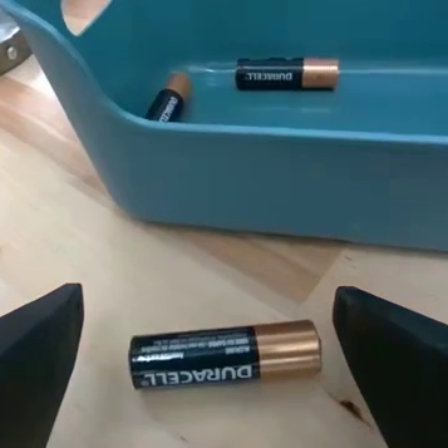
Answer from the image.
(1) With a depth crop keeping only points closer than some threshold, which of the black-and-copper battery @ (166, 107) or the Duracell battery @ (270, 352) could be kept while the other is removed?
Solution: The Duracell battery.
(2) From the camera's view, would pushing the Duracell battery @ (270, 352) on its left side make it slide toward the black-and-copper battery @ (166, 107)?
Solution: No.
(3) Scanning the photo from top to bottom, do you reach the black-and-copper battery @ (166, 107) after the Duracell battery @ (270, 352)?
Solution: No.
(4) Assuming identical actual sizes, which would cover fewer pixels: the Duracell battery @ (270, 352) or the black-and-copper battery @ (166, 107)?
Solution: The black-and-copper battery.
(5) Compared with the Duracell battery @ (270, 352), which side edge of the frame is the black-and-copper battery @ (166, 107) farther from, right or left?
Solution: Right.
